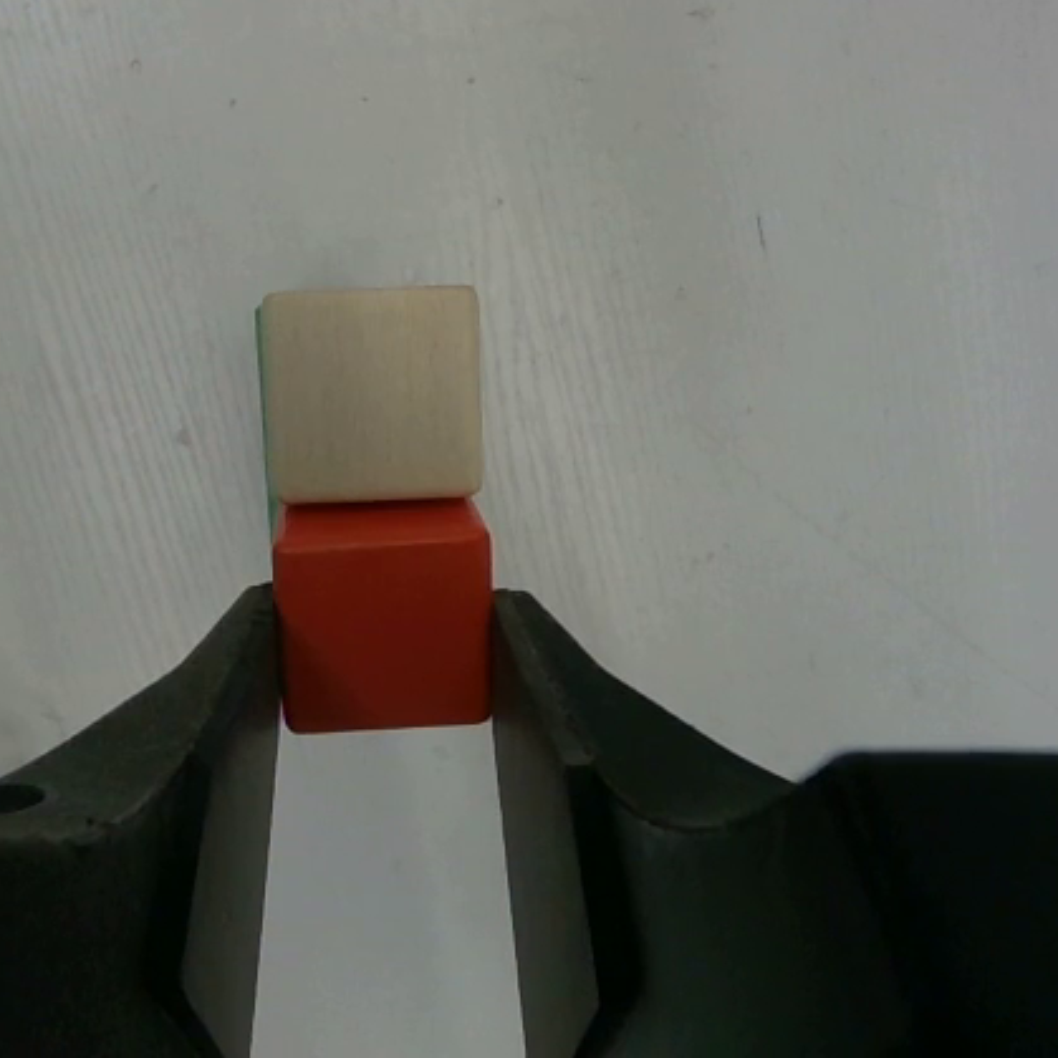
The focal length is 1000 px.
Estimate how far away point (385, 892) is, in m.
0.30
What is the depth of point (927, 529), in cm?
30.0
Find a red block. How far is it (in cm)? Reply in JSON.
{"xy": [380, 584], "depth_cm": 12.8}
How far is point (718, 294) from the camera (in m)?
0.29
